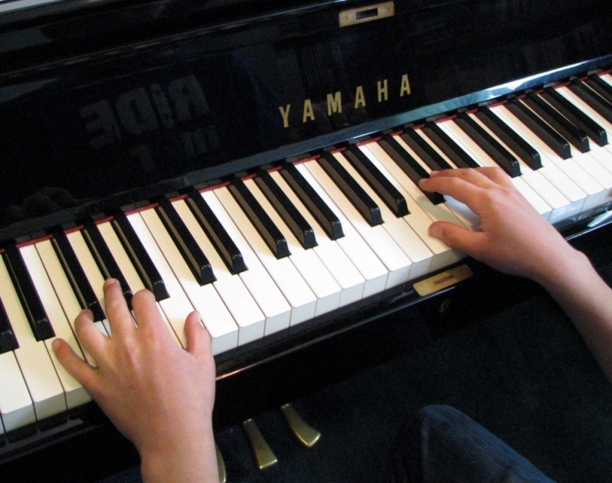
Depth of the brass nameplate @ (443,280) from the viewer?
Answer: approximately 78.1cm
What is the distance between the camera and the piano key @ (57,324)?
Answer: approximately 68.7cm
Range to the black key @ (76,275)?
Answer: approximately 70.9cm
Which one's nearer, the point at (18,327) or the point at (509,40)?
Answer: the point at (18,327)
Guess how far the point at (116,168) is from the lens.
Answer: approximately 72.7cm
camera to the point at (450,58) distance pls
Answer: approximately 83.4cm
